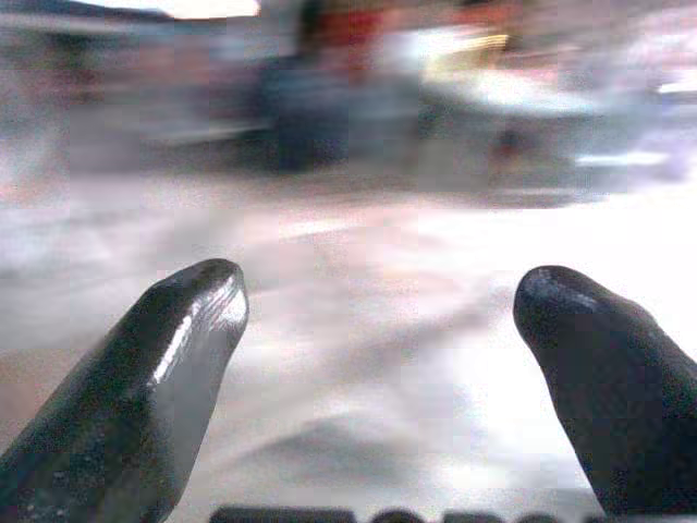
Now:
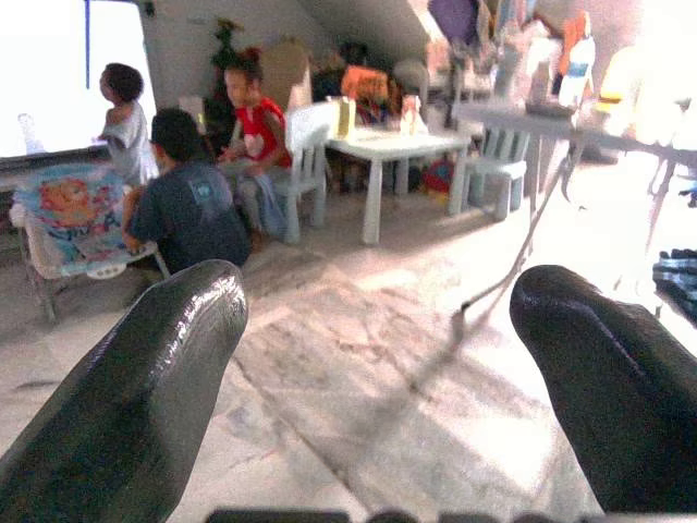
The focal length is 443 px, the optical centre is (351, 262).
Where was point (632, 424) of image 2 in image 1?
on the gripper
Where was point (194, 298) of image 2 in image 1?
on the gripper
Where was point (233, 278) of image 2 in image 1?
on the gripper
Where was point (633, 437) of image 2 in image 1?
on the gripper
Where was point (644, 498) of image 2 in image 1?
on the gripper
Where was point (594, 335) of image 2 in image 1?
on the gripper
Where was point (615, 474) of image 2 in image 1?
on the gripper
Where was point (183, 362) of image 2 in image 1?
on the gripper
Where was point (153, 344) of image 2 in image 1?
on the gripper
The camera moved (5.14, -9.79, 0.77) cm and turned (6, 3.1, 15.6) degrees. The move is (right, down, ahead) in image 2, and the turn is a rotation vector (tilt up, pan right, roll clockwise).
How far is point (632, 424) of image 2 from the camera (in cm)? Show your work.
In image 1: it moves with the camera, so can't triangulate
Estimated depth ≈ 6.7 cm
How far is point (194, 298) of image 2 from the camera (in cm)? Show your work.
In image 1: it moves with the camera, so can't triangulate
Estimated depth ≈ 7.8 cm
